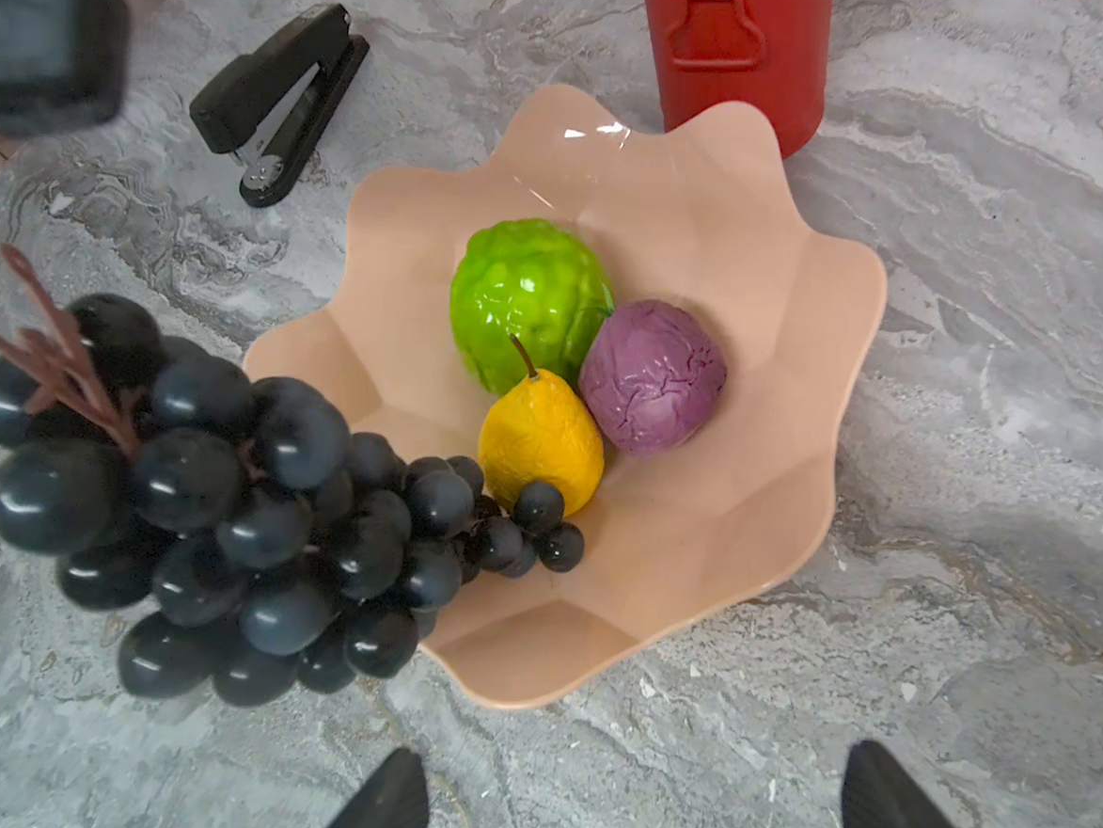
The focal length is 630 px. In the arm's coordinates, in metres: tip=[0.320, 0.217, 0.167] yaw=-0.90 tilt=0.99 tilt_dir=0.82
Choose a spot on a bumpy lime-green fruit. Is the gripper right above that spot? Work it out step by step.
Bumpy lime-green fruit: pixel (529, 287)
Going straight down, the gripper lands at: (712, 789)
Offset right in the picture ≈ -0.053 m
Offset up in the picture ≈ 0.160 m
Picture right, in the arm's axes = (cos(yaw), sin(yaw)) = (cos(-0.90), sin(-0.90)) = (0.622, -0.783)
Picture up, in the arm's axes = (-sin(yaw), cos(yaw)) = (0.783, 0.622)
Move = offset right · picture right + offset up · picture up = -0.053 · (0.622, -0.783) + 0.160 · (0.783, 0.622) = (0.092, 0.141) m
Goal = tip + move = (0.320, 0.217) + (0.092, 0.141) = (0.412, 0.358) m
Distance to move = √(0.092² + 0.141²) = 0.168 m
Lined up (within 0.02 m)? 0.168 ≥ 0.02, so no
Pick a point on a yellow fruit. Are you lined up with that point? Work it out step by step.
Yellow fruit: pixel (542, 440)
Going straight down, the gripper lands at: (712, 789)
Offset right in the picture ≈ -0.051 m
Offset up in the picture ≈ 0.107 m
Picture right, in the arm's axes = (cos(yaw), sin(yaw)) = (cos(-0.90), sin(-0.90)) = (0.622, -0.783)
Picture up, in the arm's axes = (-sin(yaw), cos(yaw)) = (0.783, 0.622)
Move = offset right · picture right + offset up · picture up = -0.051 · (0.622, -0.783) + 0.107 · (0.783, 0.622) = (0.052, 0.106) m
Goal = tip + move = (0.320, 0.217) + (0.052, 0.106) = (0.372, 0.323) m
Distance to move = √(0.052² + 0.106²) = 0.118 m
Lined up (within 0.02 m)? 0.118 ≥ 0.02, so no
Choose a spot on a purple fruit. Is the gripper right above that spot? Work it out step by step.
Purple fruit: pixel (654, 370)
Going straight down, the gripper lands at: (712, 789)
Offset right in the picture ≈ -0.007 m
Offset up in the picture ≈ 0.128 m
Picture right, in the arm's axes = (cos(yaw), sin(yaw)) = (cos(-0.90), sin(-0.90)) = (0.622, -0.783)
Picture up, in the arm's axes = (-sin(yaw), cos(yaw)) = (0.783, 0.622)
Move = offset right · picture right + offset up · picture up = -0.007 · (0.622, -0.783) + 0.128 · (0.783, 0.622) = (0.096, 0.085) m
Goal = tip + move = (0.320, 0.217) + (0.096, 0.085) = (0.416, 0.302) m
Distance to move = √(0.096² + 0.085²) = 0.128 m
Lined up (within 0.02 m)? 0.128 ≥ 0.02, so no
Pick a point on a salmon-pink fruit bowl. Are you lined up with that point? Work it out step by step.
Salmon-pink fruit bowl: pixel (704, 518)
Going straight down, the gripper lands at: (712, 789)
Offset right in the picture ≈ 0.005 m
Offset up in the picture ≈ 0.084 m
Picture right, in the arm's axes = (cos(yaw), sin(yaw)) = (cos(-0.90), sin(-0.90)) = (0.622, -0.783)
Picture up, in the arm's axes = (-sin(yaw), cos(yaw)) = (0.783, 0.622)
Move = offset right · picture right + offset up · picture up = 0.005 · (0.622, -0.783) + 0.084 · (0.783, 0.622) = (0.069, 0.048) m
Goal = tip + move = (0.320, 0.217) + (0.069, 0.048) = (0.389, 0.265) m
Distance to move = √(0.069² + 0.048²) = 0.084 m
Lined up (within 0.02 m)? 0.084 ≥ 0.02, so no
